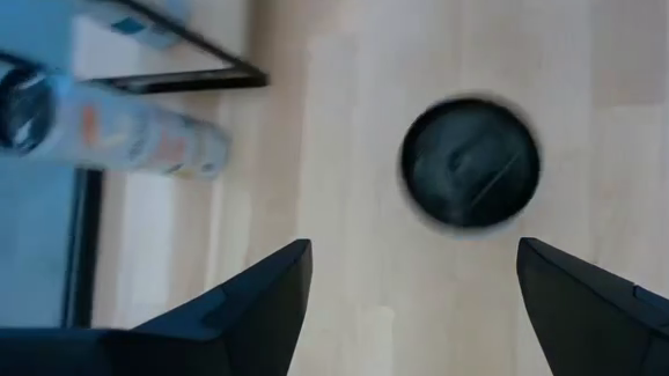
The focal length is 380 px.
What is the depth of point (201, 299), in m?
0.07
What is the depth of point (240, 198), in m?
0.35
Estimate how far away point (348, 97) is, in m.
0.33
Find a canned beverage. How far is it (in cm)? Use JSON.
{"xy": [71, 120], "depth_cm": 22.1}
